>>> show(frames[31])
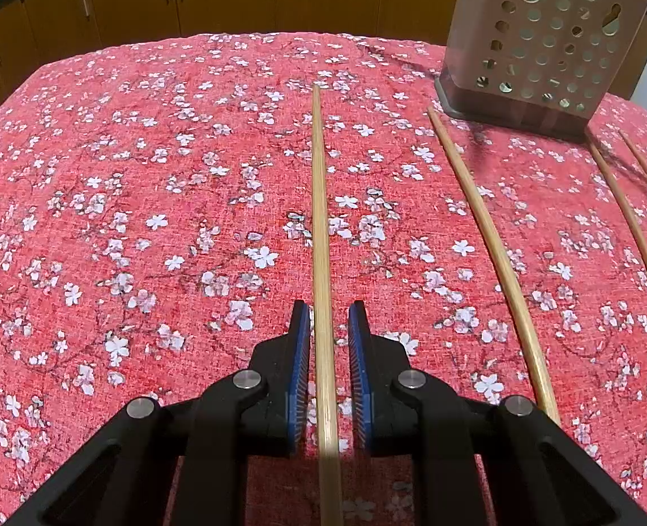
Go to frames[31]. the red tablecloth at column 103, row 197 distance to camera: 16 cm
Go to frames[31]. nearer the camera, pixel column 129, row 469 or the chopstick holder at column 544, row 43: pixel column 129, row 469
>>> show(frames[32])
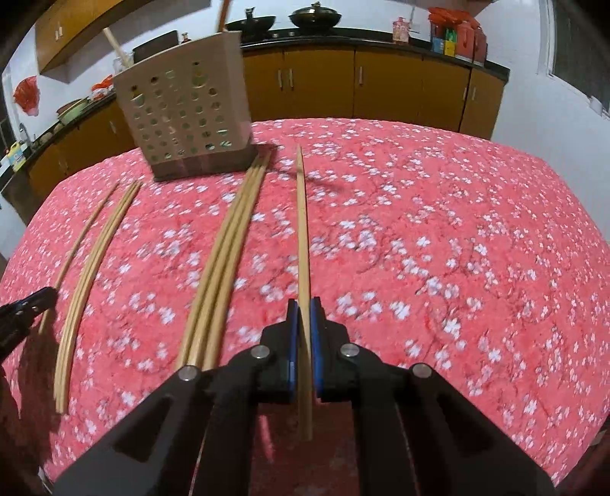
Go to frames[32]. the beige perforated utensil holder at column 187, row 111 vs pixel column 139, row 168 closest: the beige perforated utensil holder at column 187, row 111
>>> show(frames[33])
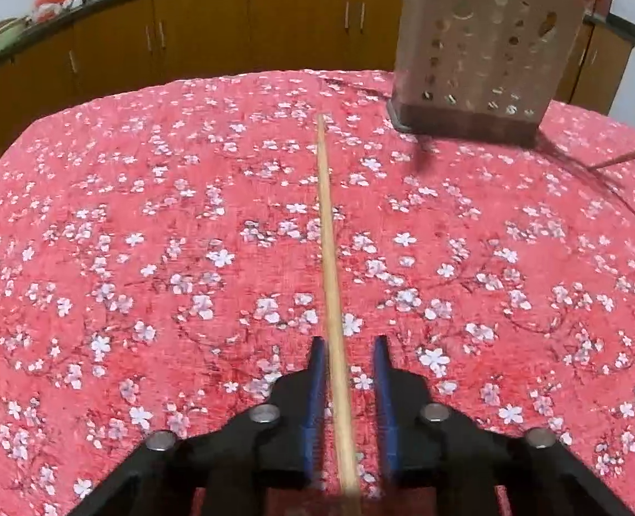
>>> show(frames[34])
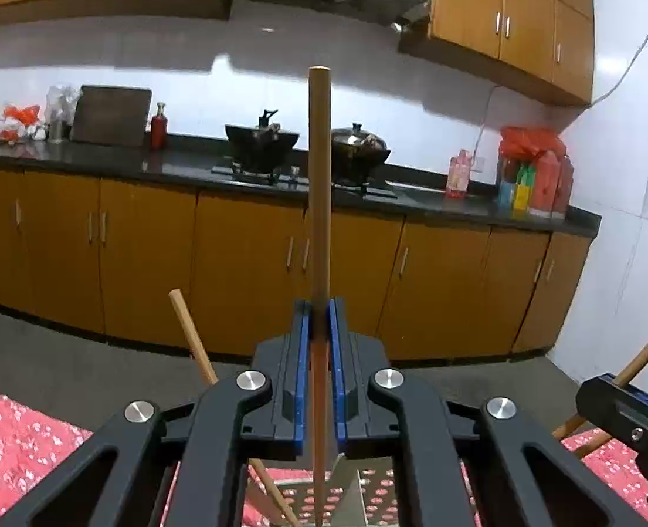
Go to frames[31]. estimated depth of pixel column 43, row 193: 16 cm
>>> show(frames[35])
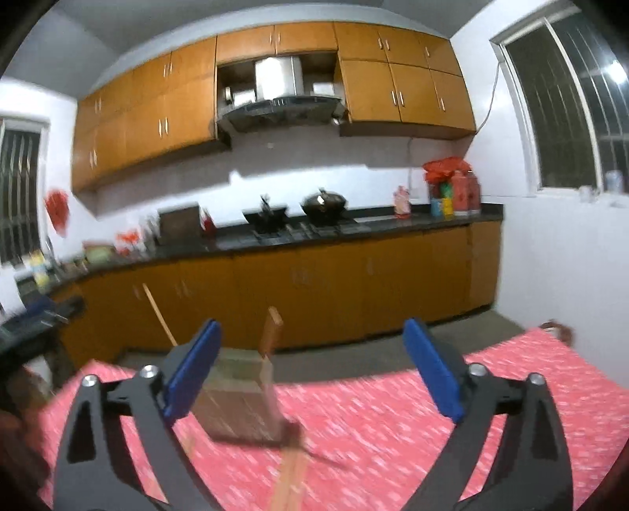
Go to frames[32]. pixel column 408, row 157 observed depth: 24 cm
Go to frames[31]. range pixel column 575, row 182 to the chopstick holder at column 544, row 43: 10 cm
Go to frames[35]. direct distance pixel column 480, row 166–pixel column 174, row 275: 246 cm
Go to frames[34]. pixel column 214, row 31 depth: 145 cm
